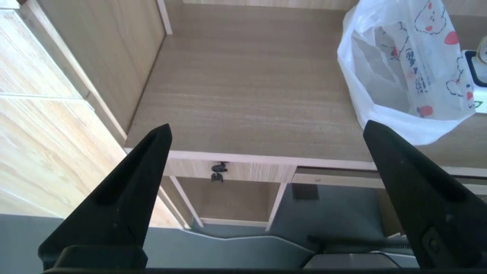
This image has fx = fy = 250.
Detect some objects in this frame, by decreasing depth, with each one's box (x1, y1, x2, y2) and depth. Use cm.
1. white plastic bag: [338, 0, 475, 145], 52.1 cm
2. light wooden cabinet: [0, 0, 487, 230], 49.7 cm

